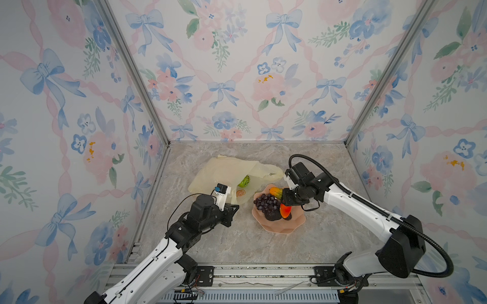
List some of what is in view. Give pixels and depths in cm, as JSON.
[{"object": "aluminium base rail", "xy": [300, 283], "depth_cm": 74.4}]
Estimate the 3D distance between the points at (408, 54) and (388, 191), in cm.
62.3
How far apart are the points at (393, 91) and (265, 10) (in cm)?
70.1
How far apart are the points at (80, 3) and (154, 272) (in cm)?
88.0
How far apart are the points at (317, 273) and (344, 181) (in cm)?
52.5
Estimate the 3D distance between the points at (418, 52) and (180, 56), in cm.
101.8
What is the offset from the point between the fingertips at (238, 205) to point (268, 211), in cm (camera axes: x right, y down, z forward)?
13.6, 4.9, 9.8
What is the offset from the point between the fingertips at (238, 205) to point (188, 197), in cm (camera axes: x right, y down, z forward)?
-16.4, -5.6, -12.5
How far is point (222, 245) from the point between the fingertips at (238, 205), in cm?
21.7
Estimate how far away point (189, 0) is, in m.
0.729
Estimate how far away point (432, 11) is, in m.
0.716
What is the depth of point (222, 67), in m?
0.921
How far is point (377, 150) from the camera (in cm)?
101.5
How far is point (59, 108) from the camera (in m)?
0.536
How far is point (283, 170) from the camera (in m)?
1.111
